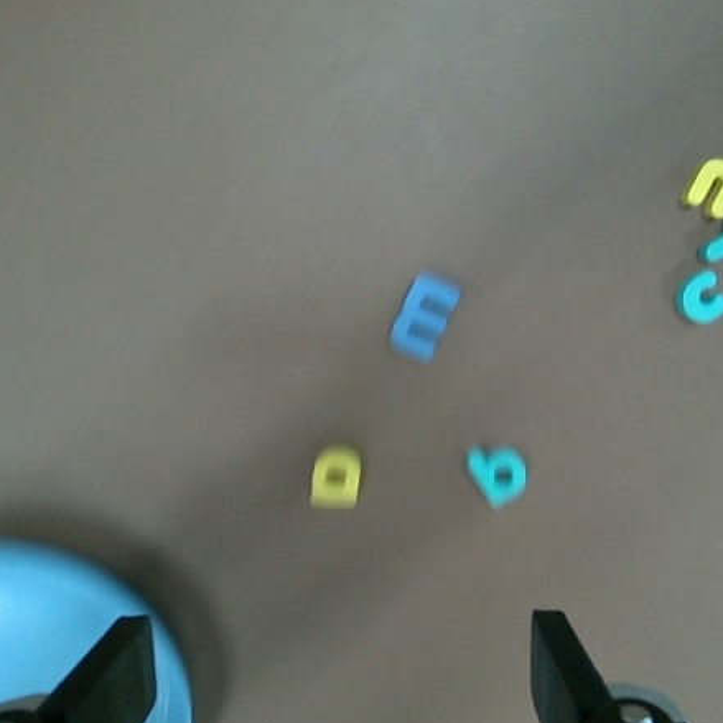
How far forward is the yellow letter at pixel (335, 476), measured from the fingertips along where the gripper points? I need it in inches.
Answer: I'd say 6.8 in.
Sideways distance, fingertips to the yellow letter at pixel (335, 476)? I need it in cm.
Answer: It's 1.7 cm to the left.
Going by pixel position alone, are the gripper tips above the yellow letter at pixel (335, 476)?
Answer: No.
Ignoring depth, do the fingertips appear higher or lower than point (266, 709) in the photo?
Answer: In the photo, the fingertips appear higher than point (266, 709).
